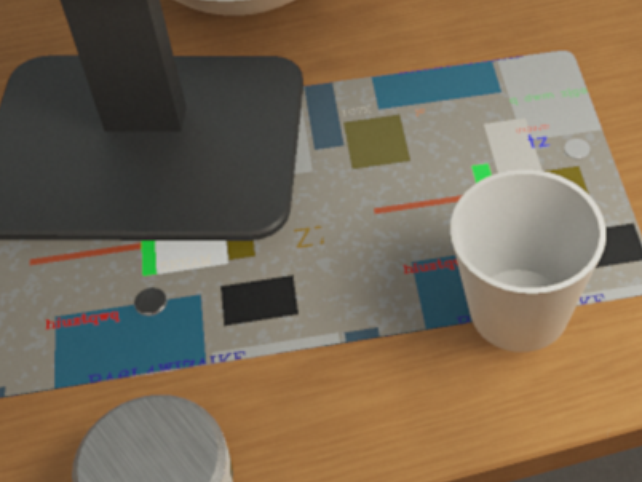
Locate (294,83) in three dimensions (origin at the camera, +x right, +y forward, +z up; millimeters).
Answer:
(-19, 847, 116)

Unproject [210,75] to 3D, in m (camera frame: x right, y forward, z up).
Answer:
(-0.082, 0.859, 0.123)

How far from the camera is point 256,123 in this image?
0.83 m

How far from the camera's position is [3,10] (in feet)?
3.07

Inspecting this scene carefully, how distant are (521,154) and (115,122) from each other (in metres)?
0.29

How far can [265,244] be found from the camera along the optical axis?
773 mm

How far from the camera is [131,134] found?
82.9 cm

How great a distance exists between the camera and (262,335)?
28.75 inches

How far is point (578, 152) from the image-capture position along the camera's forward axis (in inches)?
31.39

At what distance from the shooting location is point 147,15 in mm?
739

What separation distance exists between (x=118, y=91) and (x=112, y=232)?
0.10m

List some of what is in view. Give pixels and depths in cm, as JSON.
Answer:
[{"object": "coin", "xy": [150, 300], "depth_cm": 75.1}, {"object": "can", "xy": [152, 474], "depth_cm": 64.3}, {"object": "cup", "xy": [526, 251], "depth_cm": 72.7}]

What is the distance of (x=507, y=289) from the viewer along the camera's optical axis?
63.4cm
